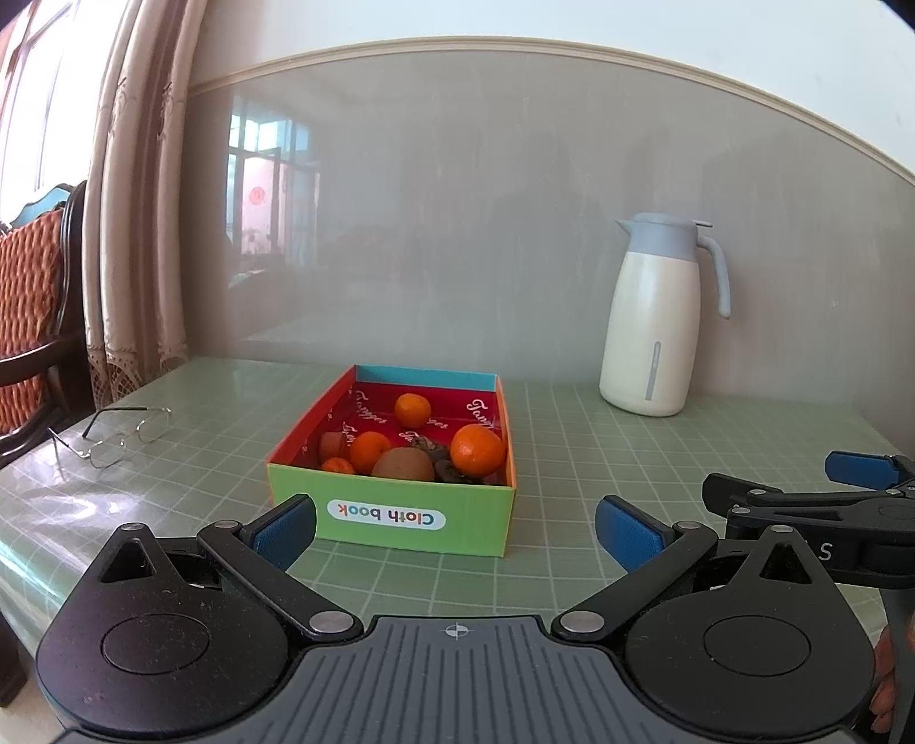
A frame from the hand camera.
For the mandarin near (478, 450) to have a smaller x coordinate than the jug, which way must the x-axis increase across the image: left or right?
right
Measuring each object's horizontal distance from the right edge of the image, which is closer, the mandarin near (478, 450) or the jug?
the jug
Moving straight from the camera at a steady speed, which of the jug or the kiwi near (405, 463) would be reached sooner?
the kiwi
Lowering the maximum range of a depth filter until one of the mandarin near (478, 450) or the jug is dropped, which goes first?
the jug
